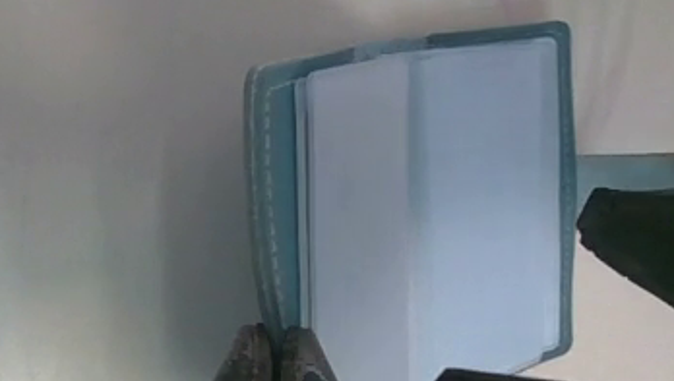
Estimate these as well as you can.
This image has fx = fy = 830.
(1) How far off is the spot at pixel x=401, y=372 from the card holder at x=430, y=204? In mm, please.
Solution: 35 millimetres
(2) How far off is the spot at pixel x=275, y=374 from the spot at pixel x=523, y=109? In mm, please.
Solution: 105 millimetres
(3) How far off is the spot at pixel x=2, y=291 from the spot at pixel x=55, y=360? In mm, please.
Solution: 18 millimetres
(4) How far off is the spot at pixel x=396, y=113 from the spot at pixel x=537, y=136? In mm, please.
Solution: 55 millimetres
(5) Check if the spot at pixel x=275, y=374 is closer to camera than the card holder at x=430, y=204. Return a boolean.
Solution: true
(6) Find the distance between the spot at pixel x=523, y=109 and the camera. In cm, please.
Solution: 20.0 centimetres
